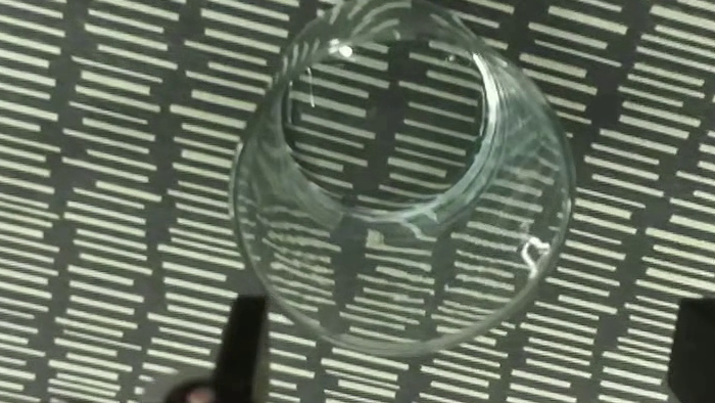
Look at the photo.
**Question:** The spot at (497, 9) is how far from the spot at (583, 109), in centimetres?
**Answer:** 4.6 cm.

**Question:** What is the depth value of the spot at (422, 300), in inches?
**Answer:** 11.0 in.

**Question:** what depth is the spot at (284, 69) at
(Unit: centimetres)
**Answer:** 24.7 cm.

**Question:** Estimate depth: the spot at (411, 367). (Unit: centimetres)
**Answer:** 29.3 cm.

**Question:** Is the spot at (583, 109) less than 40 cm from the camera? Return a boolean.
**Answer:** True

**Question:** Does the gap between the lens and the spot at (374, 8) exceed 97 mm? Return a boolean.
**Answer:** True

